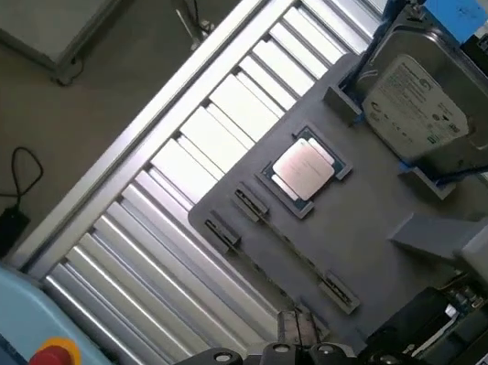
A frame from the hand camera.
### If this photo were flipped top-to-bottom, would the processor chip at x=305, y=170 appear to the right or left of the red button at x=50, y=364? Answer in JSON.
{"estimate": "right"}

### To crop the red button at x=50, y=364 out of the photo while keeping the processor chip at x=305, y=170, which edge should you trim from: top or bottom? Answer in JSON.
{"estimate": "bottom"}

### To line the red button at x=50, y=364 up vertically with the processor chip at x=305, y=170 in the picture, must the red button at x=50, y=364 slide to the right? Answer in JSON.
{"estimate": "yes"}

